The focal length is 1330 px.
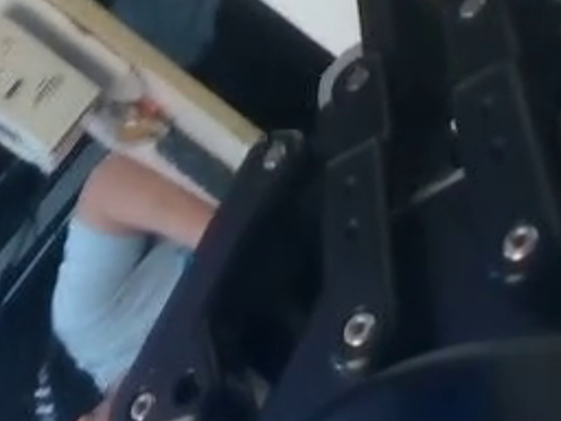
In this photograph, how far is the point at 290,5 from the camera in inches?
32.46

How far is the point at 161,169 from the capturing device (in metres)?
1.87

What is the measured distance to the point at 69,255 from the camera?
204.9cm

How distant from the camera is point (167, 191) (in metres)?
1.87

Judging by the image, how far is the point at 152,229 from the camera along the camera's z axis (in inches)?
74.36

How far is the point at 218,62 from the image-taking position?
70.65 inches
